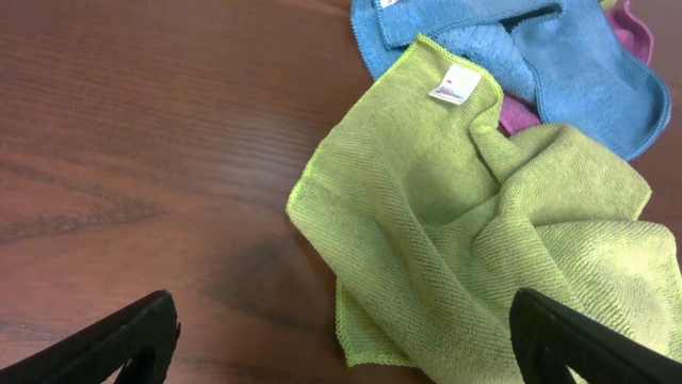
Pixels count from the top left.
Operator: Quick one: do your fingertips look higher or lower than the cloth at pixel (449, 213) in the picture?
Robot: Lower.
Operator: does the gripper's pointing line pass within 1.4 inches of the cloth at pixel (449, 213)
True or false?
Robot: False.
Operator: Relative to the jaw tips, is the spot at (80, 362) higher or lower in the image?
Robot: Lower.
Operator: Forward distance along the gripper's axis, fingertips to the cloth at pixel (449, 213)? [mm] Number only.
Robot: 116
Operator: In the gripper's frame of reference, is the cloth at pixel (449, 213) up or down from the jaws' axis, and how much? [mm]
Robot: down by 30
